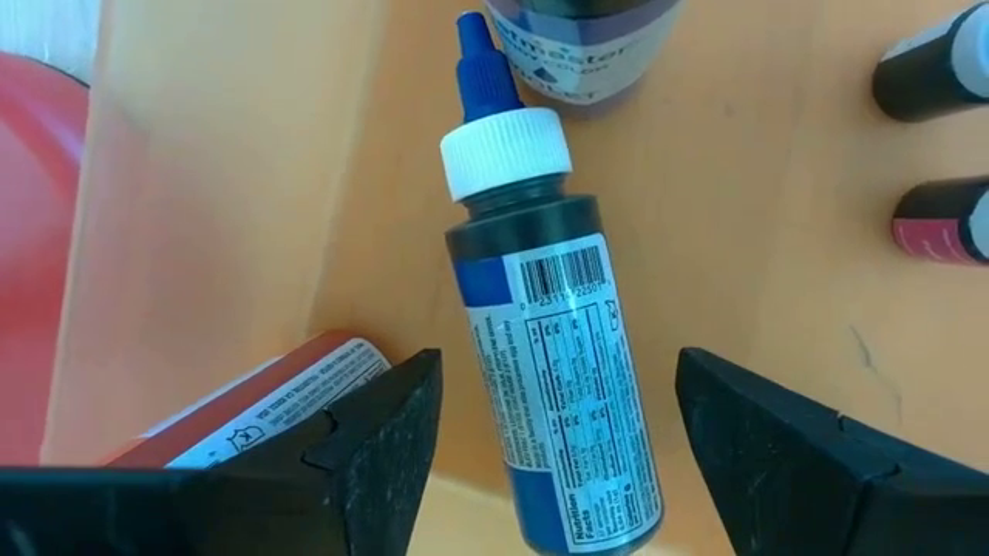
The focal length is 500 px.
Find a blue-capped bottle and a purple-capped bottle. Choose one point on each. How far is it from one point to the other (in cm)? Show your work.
Blue-capped bottle: pixel (527, 247), depth ≈ 9.2 cm
Purple-capped bottle: pixel (567, 59), depth ≈ 9.0 cm
Difference across the image ≈ 3.5 cm
Depth difference = 9.2 - 9.0 = 0.2 cm
Total distance = √(difference across the image² + depth difference²) = √(3.5² + 0.2²) = 3.5 cm
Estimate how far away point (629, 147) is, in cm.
12.4
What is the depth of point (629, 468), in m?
0.096
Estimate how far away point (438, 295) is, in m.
0.135
